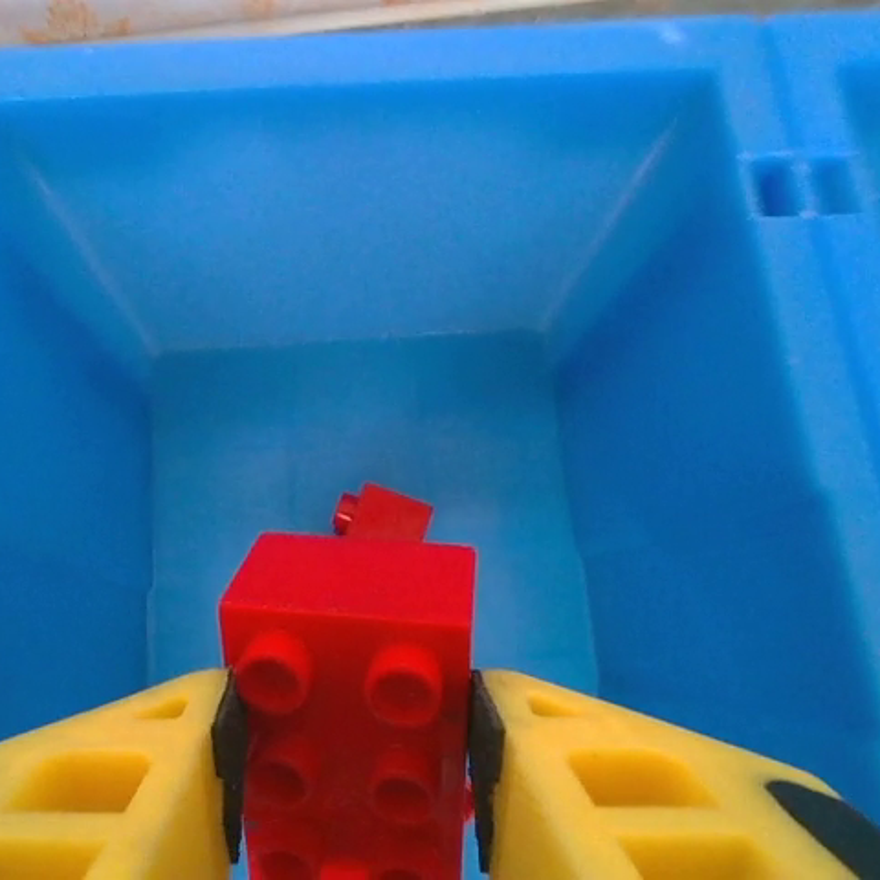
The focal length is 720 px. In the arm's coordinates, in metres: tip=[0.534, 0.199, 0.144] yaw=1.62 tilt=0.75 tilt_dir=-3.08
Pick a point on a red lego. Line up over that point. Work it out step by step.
Red lego: pixel (347, 633)
Going straight down, the gripper lands at: (360, 703)
Gap right in the image ≈ -0.002 m
Gap up in the image ≈ 0.008 m
Image right, in the arm's axes = (cos(yaw), sin(yaw)) = (cos(1.62), sin(1.62)) = (-0.049, 0.999)
Image up, in the arm's axes = (-sin(yaw), cos(yaw)) = (-0.999, -0.049)
Move = gap right · image right + gap up · image up = -0.002 · (-0.049, 0.999) + 0.008 · (-0.999, -0.049) = (-0.008, -0.002) m
Goal = tip + move = (0.534, 0.199) + (-0.008, -0.002) = (0.526, 0.197) m
Distance to move = √((-0.008)² + (-0.002)²) = 0.008 m
Lined up already (within 0.02 m)? 0.008 < 0.02, so yes
